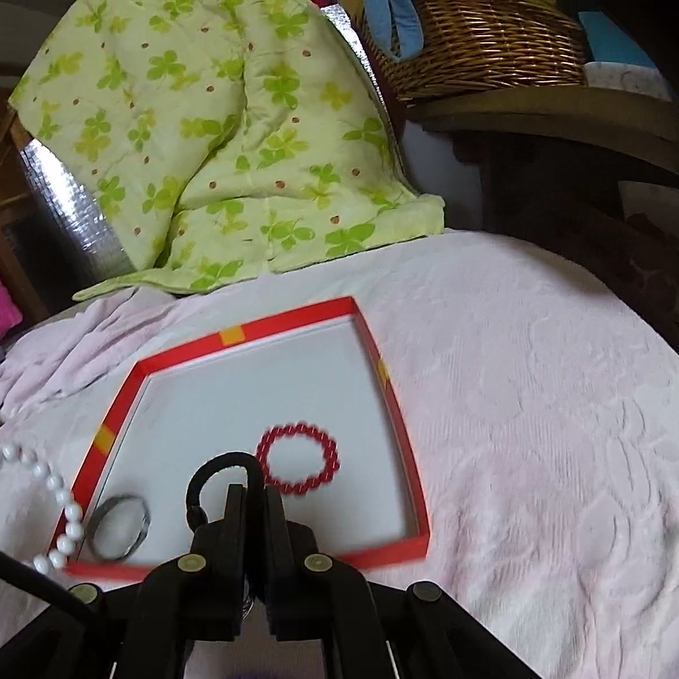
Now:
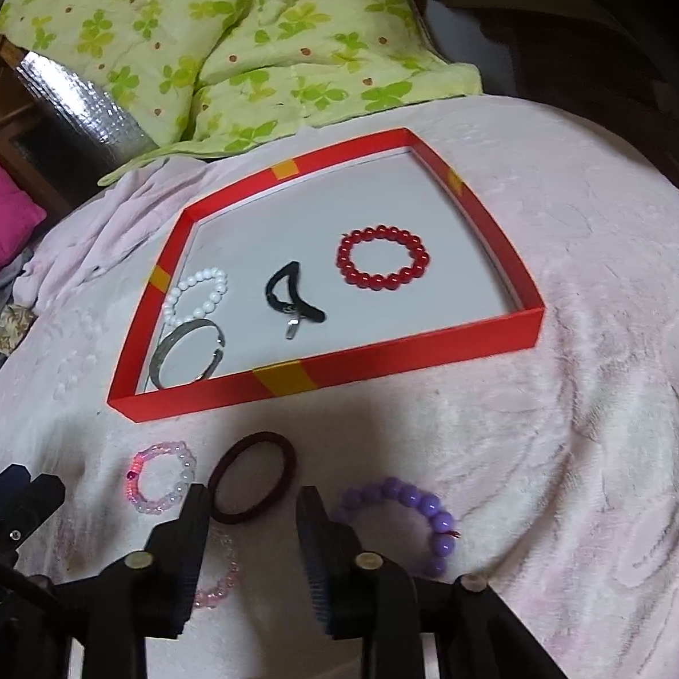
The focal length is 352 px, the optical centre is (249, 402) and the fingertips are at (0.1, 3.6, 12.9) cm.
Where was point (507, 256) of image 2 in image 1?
[410, 466]
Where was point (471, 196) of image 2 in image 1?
[391, 392]
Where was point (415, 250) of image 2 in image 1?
[328, 453]
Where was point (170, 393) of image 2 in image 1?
[100, 562]
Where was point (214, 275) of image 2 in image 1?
[151, 447]
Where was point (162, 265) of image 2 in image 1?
[109, 423]
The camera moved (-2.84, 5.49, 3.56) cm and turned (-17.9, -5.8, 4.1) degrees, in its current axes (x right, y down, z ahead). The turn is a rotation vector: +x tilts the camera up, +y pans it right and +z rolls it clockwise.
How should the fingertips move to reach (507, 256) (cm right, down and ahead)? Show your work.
Same point in image 1: (410, 466)
Lens distortion: too large to triangulate
Depth ≈ 14.4 cm
Right of the camera ≈ 14.4 cm
Down from the camera ≈ -8.1 cm
From the fingertips = (right, down, depth) - fingertips = (14.4, -8.1, 14.4) - (0.1, 3.6, 12.9) = (14.3, -11.7, 1.5) cm
Would closing now pinch that exact spot? no
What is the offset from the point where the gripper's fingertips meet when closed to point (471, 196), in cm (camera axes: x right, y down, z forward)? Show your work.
Same point in image 1: (391, 392)
Lens distortion: too large to triangulate
Depth ≈ 16.7 cm
Right of the camera ≈ 14.6 cm
Down from the camera ≈ -13.5 cm
From the fingertips = (right, down, depth) - fingertips = (14.6, -13.5, 16.7) - (0.1, 3.6, 12.9) = (14.5, -17.1, 3.8) cm
Would closing now pinch that exact spot? no
